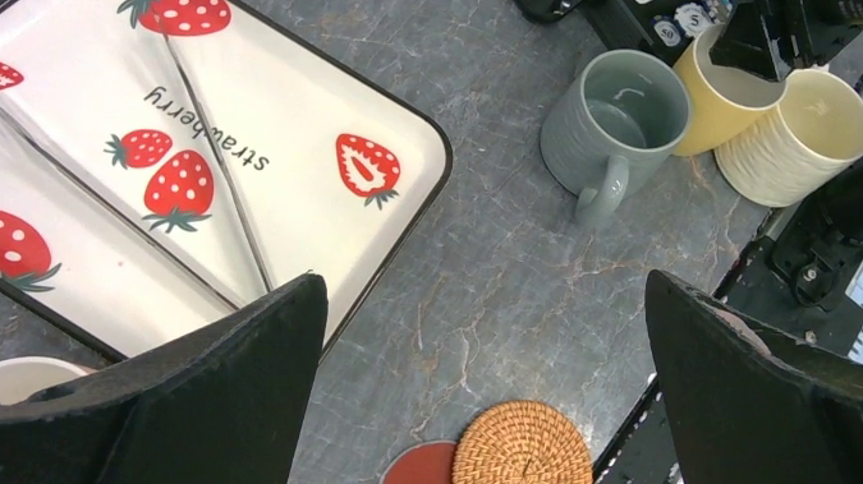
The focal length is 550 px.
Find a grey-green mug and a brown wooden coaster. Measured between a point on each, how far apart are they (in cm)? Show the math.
Grey-green mug: pixel (638, 127), depth ≈ 46.1 cm
Brown wooden coaster: pixel (520, 469), depth ≈ 37.6 cm
Difference across the image ≈ 26.8 cm
Depth difference = 46.1 − 37.6 = 8.5 cm
Total distance = √(difference across the image² + depth difference²) = √(26.8² + 8.5²) = 28.1 cm
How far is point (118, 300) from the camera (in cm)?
36.5
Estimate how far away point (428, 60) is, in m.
0.49
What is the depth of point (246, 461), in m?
0.10
